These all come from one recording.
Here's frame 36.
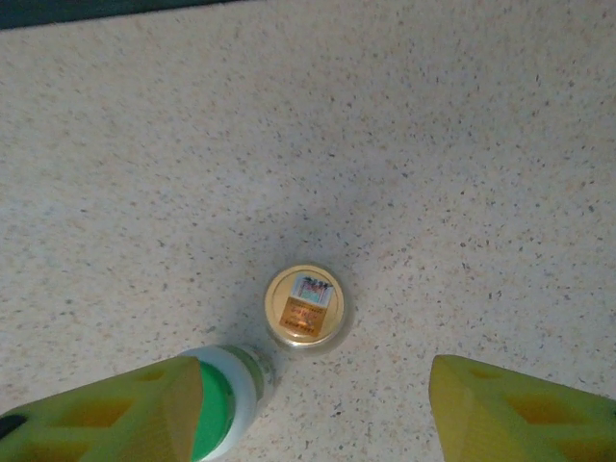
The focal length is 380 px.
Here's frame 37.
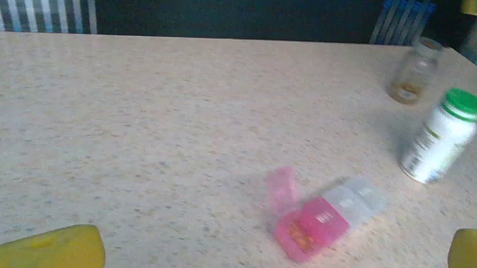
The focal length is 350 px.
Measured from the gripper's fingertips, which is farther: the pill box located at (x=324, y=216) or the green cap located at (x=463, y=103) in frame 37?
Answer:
the green cap
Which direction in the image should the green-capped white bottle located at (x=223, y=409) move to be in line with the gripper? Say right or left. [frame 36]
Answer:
right
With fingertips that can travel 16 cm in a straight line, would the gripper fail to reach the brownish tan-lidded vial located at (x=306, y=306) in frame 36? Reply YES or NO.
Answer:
NO
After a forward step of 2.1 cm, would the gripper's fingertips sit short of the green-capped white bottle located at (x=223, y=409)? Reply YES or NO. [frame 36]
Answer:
YES
